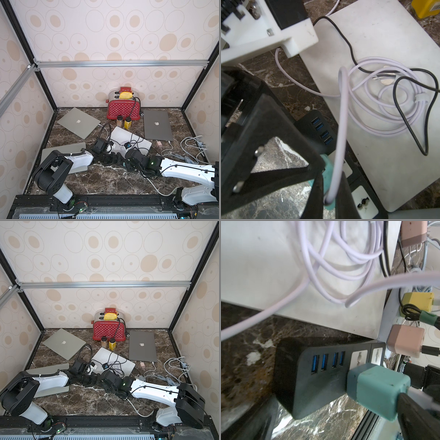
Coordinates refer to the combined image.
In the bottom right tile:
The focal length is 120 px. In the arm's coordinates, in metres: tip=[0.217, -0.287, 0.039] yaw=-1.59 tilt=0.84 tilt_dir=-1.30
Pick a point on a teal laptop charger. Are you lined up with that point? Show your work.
Teal laptop charger: pixel (377, 391)
Spot straight below the gripper: (326, 393)
Error right in the picture ≈ 0.026 m
Error up in the picture ≈ 0.004 m
Picture right, in the arm's axes = (cos(yaw), sin(yaw)) = (cos(-1.59), sin(-1.59)) = (-0.019, -1.000)
Picture up, in the arm's axes = (-sin(yaw), cos(yaw)) = (1.000, -0.019)
Move = error right × picture right + error up × picture up = 0.026 × (-0.019, -1.000) + 0.004 × (1.000, -0.019) = (0.004, -0.026) m
Goal = tip + move = (0.217, -0.287) + (0.004, -0.026) = (0.221, -0.313) m
Length of the move = √(0.004² + (-0.026)²) = 0.026 m
Lined up (within 0.02 m)? 0.026 ≥ 0.02, so no
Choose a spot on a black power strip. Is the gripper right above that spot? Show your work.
Black power strip: pixel (313, 382)
Spot straight below the gripper: (326, 393)
Error right in the picture ≈ -0.012 m
Error up in the picture ≈ 0.017 m
Picture right, in the arm's axes = (cos(yaw), sin(yaw)) = (cos(-1.59), sin(-1.59)) = (-0.019, -1.000)
Picture up, in the arm's axes = (-sin(yaw), cos(yaw)) = (1.000, -0.019)
Move = error right × picture right + error up × picture up = -0.012 × (-0.019, -1.000) + 0.017 × (1.000, -0.019) = (0.017, 0.012) m
Goal = tip + move = (0.217, -0.287) + (0.017, 0.012) = (0.234, -0.275) m
Length of the move = √(0.017² + 0.012²) = 0.021 m
Lined up (within 0.02 m)? 0.021 ≥ 0.02, so no
